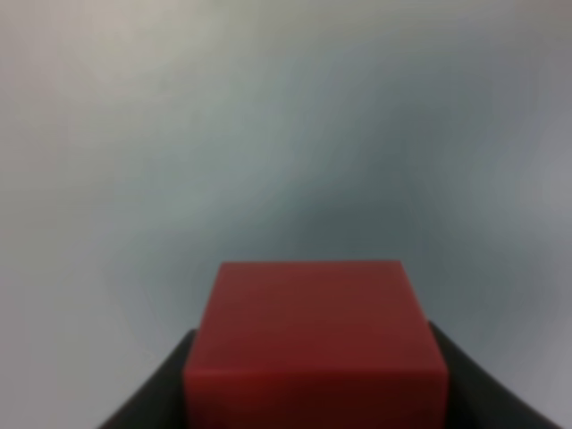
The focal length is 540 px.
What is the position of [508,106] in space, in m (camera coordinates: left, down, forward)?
(-0.083, -0.041, 0.199)

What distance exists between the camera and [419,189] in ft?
0.675

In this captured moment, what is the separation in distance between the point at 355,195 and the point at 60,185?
10.7 cm

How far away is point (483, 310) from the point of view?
0.225m

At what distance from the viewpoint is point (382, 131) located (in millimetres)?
197

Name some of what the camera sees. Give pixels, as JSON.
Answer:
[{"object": "red block", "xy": [313, 345]}]

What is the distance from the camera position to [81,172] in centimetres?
19.0

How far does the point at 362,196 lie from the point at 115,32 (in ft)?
0.340

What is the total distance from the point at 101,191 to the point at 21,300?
0.178ft

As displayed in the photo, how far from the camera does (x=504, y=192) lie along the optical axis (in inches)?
8.26

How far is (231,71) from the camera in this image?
0.606 feet

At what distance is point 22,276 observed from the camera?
202mm

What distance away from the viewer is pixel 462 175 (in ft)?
0.675

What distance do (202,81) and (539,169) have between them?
5.15 inches

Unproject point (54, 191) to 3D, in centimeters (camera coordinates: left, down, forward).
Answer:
(8.1, -0.9, 19.2)
